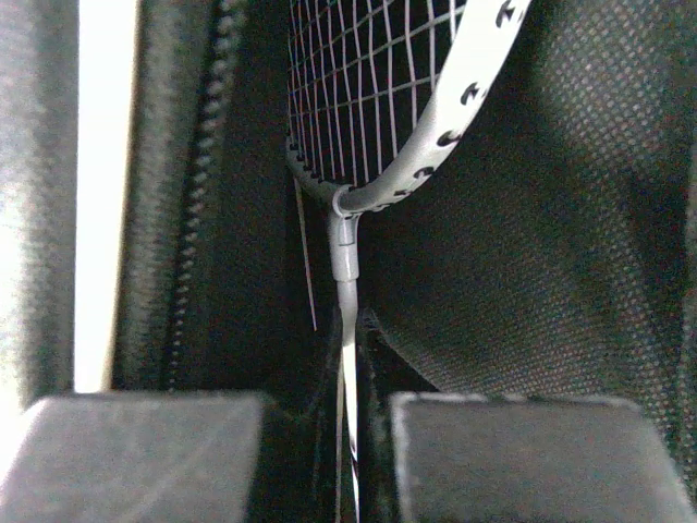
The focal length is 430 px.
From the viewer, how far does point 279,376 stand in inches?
3.50

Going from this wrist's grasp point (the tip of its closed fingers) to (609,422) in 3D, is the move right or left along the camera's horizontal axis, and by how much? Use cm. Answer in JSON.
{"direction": "right", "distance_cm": 2.1}

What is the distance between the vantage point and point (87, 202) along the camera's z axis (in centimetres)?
6.3

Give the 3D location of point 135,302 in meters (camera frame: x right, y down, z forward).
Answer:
(-0.035, 0.006, 0.068)

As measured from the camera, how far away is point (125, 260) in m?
0.07

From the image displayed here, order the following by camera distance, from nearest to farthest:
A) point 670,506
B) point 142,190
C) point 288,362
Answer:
point 670,506 → point 142,190 → point 288,362

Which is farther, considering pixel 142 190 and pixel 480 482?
pixel 142 190

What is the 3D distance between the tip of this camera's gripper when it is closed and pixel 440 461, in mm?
115

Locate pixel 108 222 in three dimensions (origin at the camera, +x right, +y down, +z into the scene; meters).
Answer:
(-0.037, -0.007, 0.064)

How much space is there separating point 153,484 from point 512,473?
2.7cm

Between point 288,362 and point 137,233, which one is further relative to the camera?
point 288,362

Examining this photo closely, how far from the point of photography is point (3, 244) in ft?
0.20

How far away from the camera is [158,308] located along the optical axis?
0.230 feet

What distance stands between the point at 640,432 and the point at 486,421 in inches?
0.44

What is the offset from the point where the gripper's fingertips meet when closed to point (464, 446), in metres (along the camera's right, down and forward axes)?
(0.011, -0.004, -0.114)

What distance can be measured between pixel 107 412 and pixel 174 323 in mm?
41

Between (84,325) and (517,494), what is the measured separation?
0.216ft

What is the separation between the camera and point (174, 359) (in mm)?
73

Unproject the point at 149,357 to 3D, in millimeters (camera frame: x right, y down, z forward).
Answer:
(-34, 15, 70)

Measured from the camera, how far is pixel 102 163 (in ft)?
0.20

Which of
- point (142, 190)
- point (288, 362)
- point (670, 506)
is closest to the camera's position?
point (670, 506)

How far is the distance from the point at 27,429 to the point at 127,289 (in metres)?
0.04

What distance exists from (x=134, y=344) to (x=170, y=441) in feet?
0.14

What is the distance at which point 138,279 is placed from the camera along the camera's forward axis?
6.8cm

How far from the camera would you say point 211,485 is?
33 mm

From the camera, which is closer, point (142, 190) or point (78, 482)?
point (78, 482)
